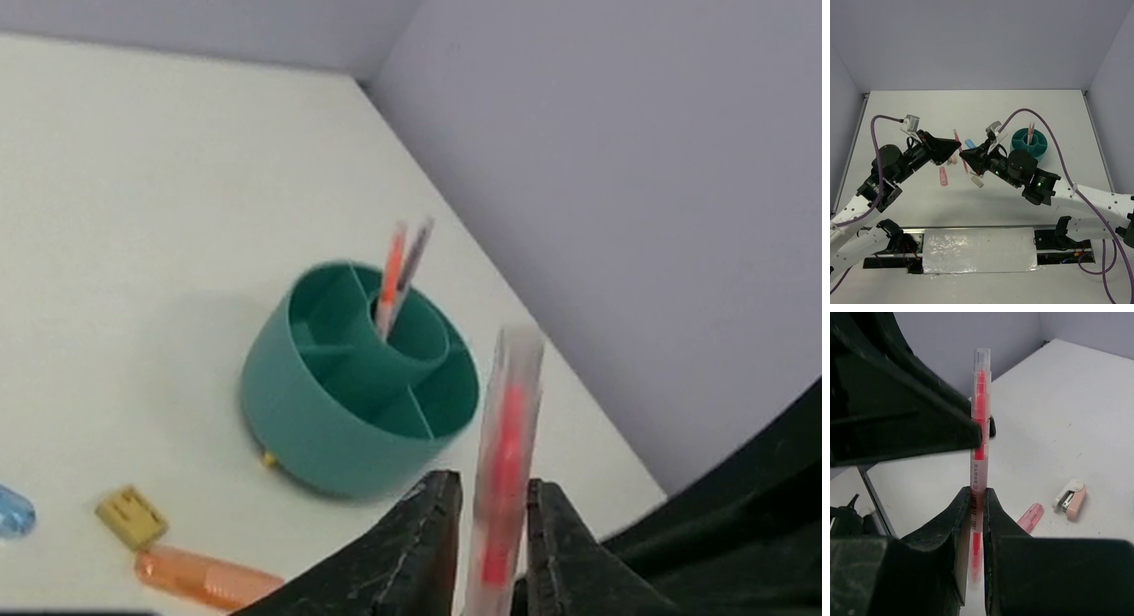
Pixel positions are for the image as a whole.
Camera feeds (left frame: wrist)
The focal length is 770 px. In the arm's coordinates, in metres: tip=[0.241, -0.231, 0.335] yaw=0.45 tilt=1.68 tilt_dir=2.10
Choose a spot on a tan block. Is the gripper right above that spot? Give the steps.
Tan block: pixel (130, 513)
Spot straight below the gripper: (488, 492)
Error right in the image ≈ -0.032 m
Error up in the image ≈ 0.170 m, after correcting for the viewing angle (in raw pixels, the point is below the landing spot)
Image right, in the arm's axes = (cos(yaw), sin(yaw)) = (cos(0.45), sin(0.45)) = (0.900, 0.435)
Image up, in the arm's axes = (-sin(yaw), cos(yaw)) = (-0.435, 0.900)
Move = error right × image right + error up × image up = -0.032 × (0.900, 0.435) + 0.170 × (-0.435, 0.900) = (-0.103, 0.139) m
New position = tip + move = (0.241, -0.231) + (-0.103, 0.139) = (0.138, -0.092) m
Distance to move = √((-0.103)² + 0.139²) = 0.173 m
Lined up (within 0.02 m)? 0.173 ≥ 0.02, so no
